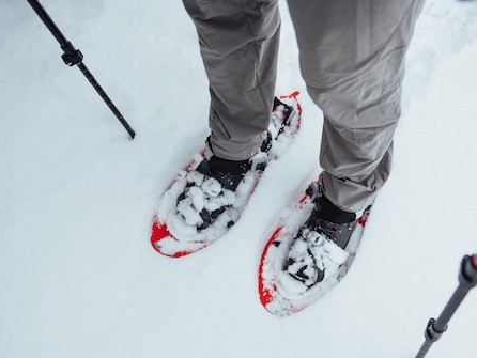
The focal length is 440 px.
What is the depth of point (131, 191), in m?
1.243
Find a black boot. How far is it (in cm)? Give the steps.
Location: (320, 243)
Opposite edges: (301, 281), (338, 207)
Size in the image = √((338 − 301)² + (281 − 207)²) = 83 px
True size ≈ 20.0 cm
Depth = focal length × true size ÷ size in the image = 440 × 20.0 ÷ 83 = 106.0 cm
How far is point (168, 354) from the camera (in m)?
1.075
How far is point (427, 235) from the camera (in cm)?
113.9
